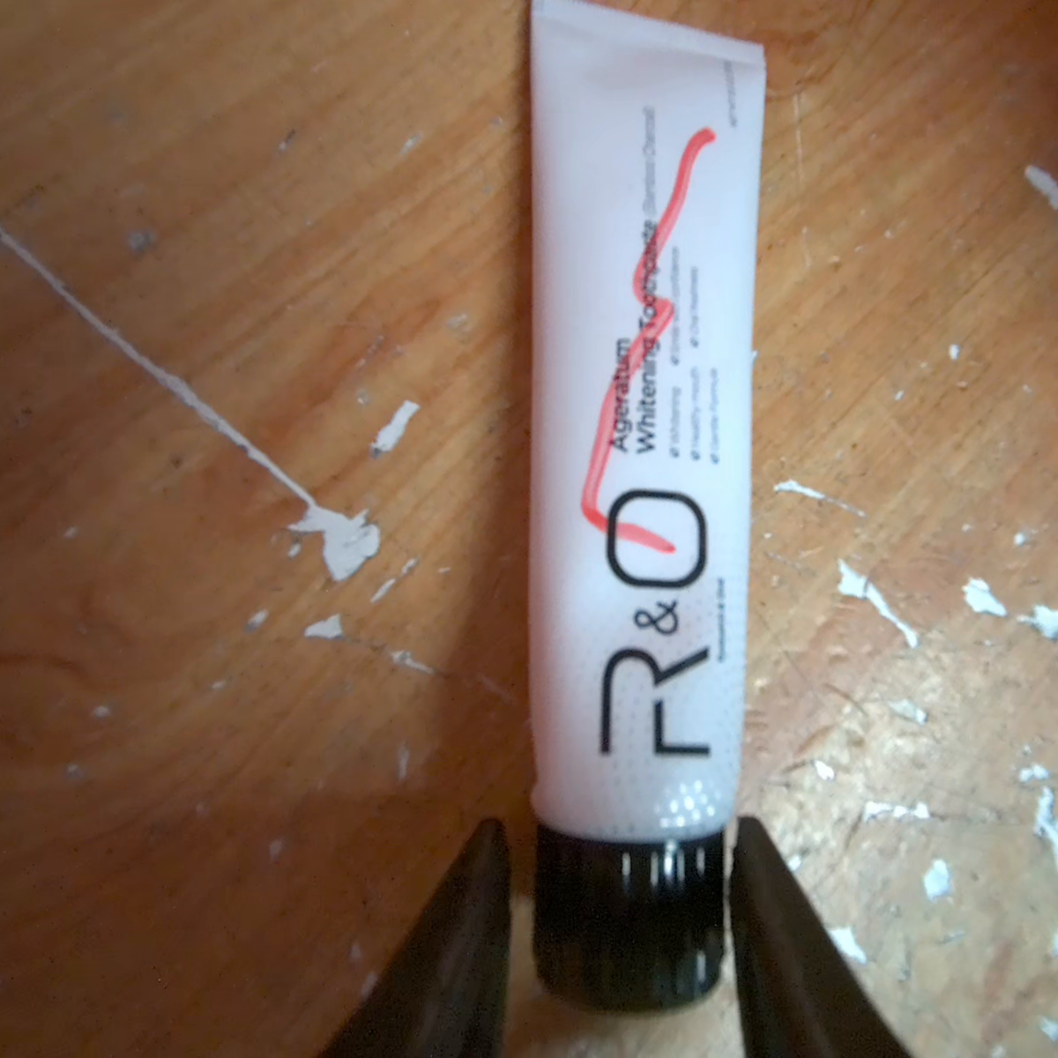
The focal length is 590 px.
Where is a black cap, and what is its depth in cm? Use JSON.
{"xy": [625, 914], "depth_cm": 7.9}
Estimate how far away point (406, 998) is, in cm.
6.3
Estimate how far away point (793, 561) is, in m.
0.114
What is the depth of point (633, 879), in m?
0.080
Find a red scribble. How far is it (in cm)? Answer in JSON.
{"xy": [639, 301], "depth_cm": 9.5}
